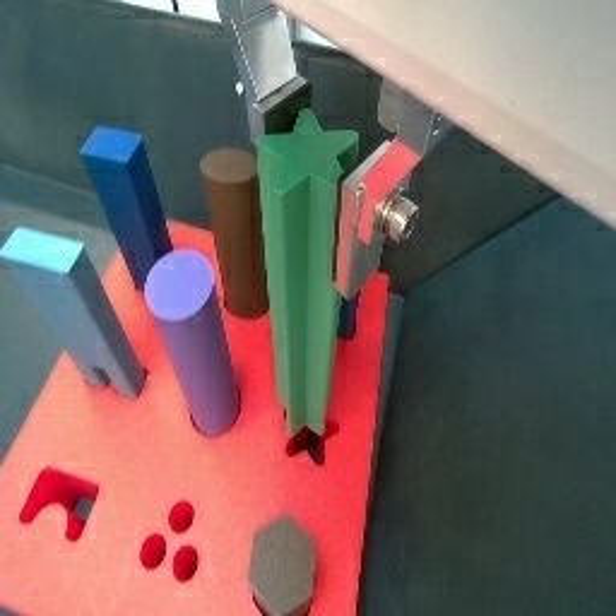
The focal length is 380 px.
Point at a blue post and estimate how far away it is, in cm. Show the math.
Location: (116, 162)
Edges: (107, 213), (158, 192)
Size in pixels = sqrt((158 - 107)^2 + (213 - 192)^2) = 55 px
Real size: about 3.4 cm
Distance = focal length * real size / size in pixels = 380 * 3.4 / 55 = 23.5 cm
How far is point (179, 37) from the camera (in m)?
0.312
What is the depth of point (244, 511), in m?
0.226
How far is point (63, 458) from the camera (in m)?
0.239
